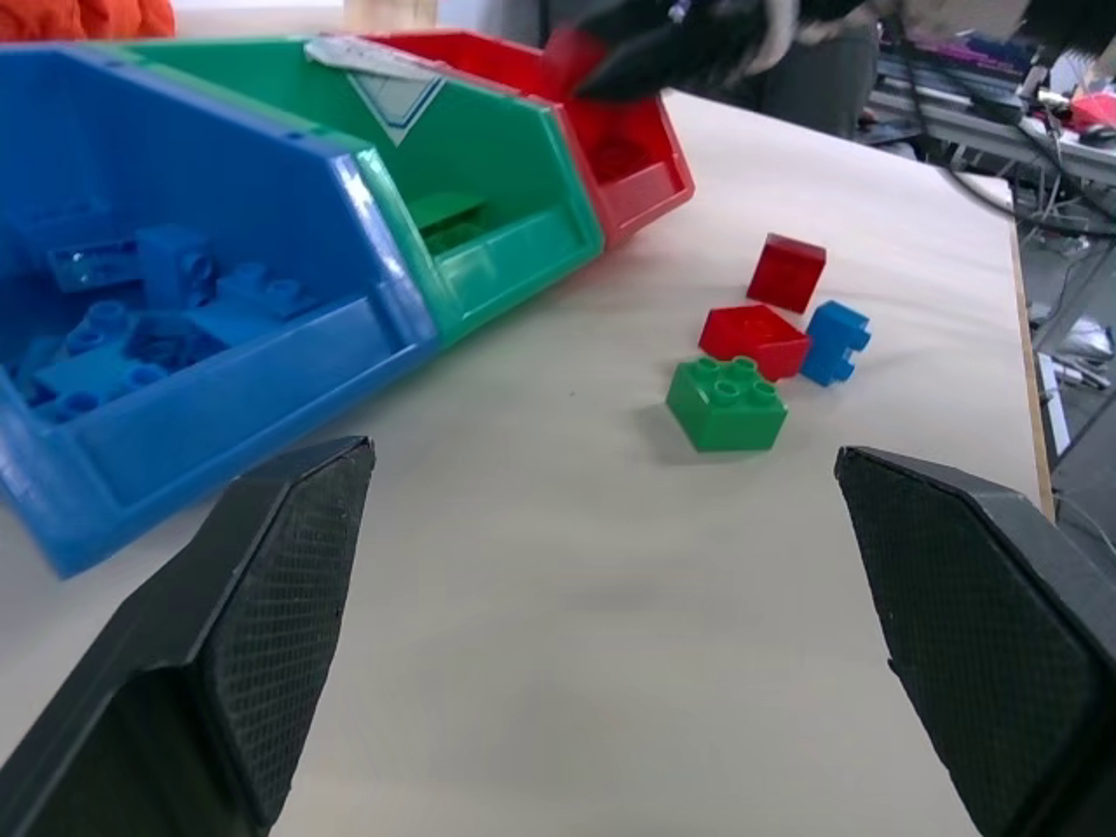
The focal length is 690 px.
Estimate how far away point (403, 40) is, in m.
0.386
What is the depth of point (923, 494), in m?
0.081
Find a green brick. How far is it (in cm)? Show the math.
Position in the image: (726, 408)
Opposite edges: (668, 404), (783, 404)
Apparent span = 783 - 668 = 115 px
Real span ≈ 4.3 cm
Distance from the camera = focal length * real span / apparent span = 690 * 4.3 / 115 = 25.8 cm
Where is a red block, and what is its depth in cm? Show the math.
Position in the image: (754, 332)
Opposite edges: (707, 319), (804, 358)
Apparent span = sqrt((804 - 707)^2 + (358 - 319)^2) = 105 px
Real span ≈ 4.5 cm
Distance from the camera = focal length * real span / apparent span = 690 * 4.5 / 105 = 29.6 cm
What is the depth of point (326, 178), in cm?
20.1
